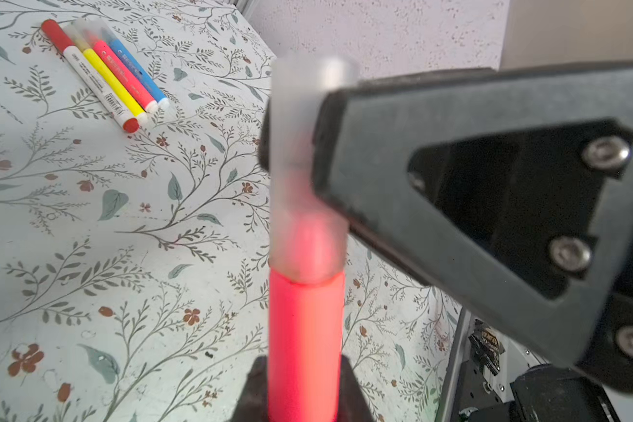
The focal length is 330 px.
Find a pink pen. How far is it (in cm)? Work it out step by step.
Location: (138, 91)
Endpoints: (75, 19), (155, 111)
Size in the image = sqrt((155 - 75)^2 + (111 - 19)^2) = 122 px
Physical size: about 13.4 cm
Depth = focal length * physical size / size in the image = 330 * 13.4 / 122 = 36.2 cm
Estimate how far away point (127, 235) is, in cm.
27.8
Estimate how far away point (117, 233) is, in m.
0.274
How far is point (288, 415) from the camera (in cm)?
6.3
